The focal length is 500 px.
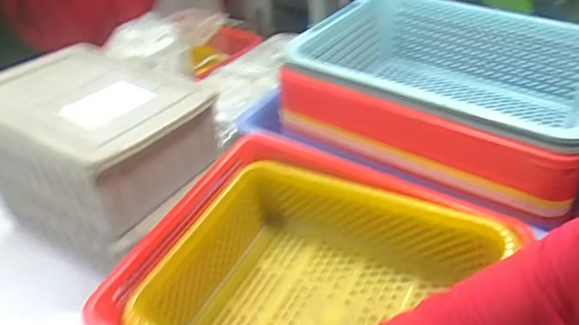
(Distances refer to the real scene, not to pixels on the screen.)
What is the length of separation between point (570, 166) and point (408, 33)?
1.368 feet

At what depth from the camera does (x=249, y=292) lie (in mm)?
630

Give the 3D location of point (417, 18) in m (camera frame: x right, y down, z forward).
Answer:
(0.215, -0.241, 0.814)

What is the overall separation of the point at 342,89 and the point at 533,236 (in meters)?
0.27

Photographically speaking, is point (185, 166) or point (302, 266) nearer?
point (302, 266)

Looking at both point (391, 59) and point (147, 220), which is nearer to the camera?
point (147, 220)

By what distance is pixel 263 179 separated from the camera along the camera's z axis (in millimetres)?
652

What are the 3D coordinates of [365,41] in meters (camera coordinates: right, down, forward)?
(0.124, -0.198, 0.804)

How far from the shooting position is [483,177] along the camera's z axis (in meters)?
0.55

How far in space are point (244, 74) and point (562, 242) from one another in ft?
2.19

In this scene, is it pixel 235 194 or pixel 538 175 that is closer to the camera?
pixel 538 175

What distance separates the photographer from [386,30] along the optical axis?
0.82 meters

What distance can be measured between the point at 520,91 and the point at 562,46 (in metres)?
0.09

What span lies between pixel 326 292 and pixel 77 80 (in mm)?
466

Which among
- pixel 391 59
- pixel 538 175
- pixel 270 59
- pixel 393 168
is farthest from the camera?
pixel 270 59

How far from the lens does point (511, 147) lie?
506 millimetres

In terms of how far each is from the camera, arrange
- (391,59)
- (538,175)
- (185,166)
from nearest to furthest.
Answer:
(538,175), (185,166), (391,59)

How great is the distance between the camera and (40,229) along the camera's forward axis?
29.03 inches

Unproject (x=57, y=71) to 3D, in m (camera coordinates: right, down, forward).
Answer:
(-0.346, -0.137, 0.763)

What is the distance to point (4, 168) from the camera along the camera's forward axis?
698mm

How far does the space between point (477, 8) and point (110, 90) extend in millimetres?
567

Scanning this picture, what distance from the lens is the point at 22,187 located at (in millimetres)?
709

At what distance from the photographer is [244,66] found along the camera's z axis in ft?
2.99
